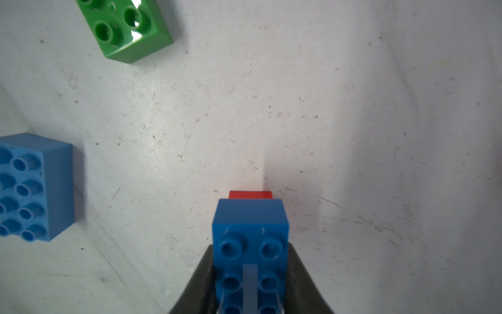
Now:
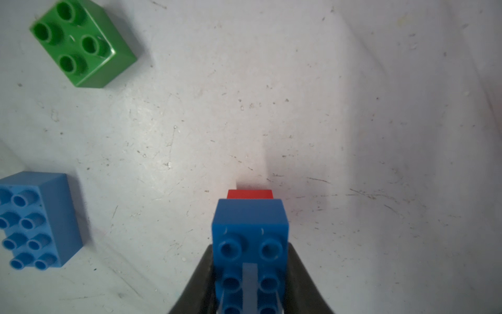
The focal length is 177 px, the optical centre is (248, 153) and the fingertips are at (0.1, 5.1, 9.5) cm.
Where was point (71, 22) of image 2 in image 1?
out of view
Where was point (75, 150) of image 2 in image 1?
[87, 121]
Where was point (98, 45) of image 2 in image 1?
[141, 19]
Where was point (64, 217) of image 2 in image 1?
[62, 190]
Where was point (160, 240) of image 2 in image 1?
[157, 231]
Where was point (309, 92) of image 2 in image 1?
[340, 113]
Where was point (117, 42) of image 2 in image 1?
[158, 20]
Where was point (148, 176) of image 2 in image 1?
[159, 164]
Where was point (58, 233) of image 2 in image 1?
[53, 205]
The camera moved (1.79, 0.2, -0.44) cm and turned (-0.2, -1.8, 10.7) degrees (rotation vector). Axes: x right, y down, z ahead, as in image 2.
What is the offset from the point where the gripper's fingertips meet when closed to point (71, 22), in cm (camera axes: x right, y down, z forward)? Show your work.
Match in image 1: out of view, so can't triangulate
Depth ~ 8.8 cm
Right of the camera ~ -8.8 cm
Down from the camera ~ -6.1 cm
From the fingertips = (right, down, depth) - fingertips = (-8.8, -6.1, 8.8) - (0.1, 5.1, 9.5) = (-8.9, -11.2, -0.7) cm
Between the fingers? no
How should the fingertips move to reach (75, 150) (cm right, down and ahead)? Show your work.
Match in image 1: (87, 121)
Lens distortion: small
Without the rotation = (87, 121) rotated by (0.2, 1.8, -10.7) degrees = (94, 150)
Parallax in x = 94 - 75 = 19 px
Pixels from centre = 94 - 248 = -154 px
Depth = (focal length * move right - pixels from centre * move ahead) / parallax = (177 * 1.79 - (-154) * (-0.44)) / 19 = (316.83 - 67.76) / 19 = 249.07 / 19 = 13.1 cm
Right of the camera = (x - centre x) * depth / focal length = (75 - 248) * 13.1 / 177 = -12.8 cm
Down from the camera = (y - centre y) * depth / focal length = (150 - 153) * 13.1 / 177 = -0.2 cm
From the fingertips = (right, down, depth) - fingertips = (-12.8, -0.2, 13.1) - (0.1, 5.1, 9.5) = (-12.9, -5.3, 3.6) cm
Between the fingers? no
